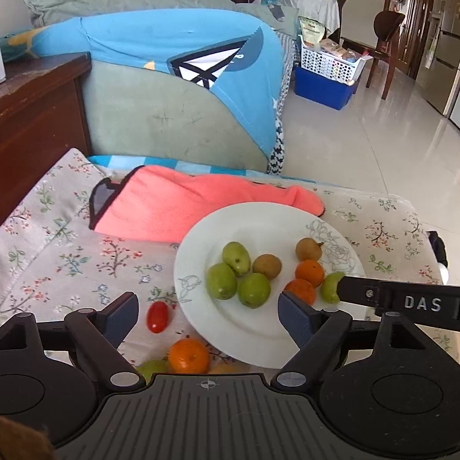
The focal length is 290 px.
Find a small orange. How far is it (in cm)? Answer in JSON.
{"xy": [188, 355], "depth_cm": 20.5}
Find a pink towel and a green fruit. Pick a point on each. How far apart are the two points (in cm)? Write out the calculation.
Pink towel: at (161, 202), depth ≈ 33.0 cm
Green fruit: at (220, 276), depth ≈ 25.5 cm
Offset in the image plane ≈ 9.9 cm
Depth offset = 33.0 − 25.5 = 7.5 cm
Straight-line distance = √(offset in the image plane² + depth offset²) = √(9.9² + 7.5²) = 12.4 cm
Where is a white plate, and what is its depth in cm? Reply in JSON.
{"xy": [250, 335], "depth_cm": 23.5}
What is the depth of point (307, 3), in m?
1.594
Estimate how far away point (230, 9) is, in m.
1.334
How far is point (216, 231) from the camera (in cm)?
31.6
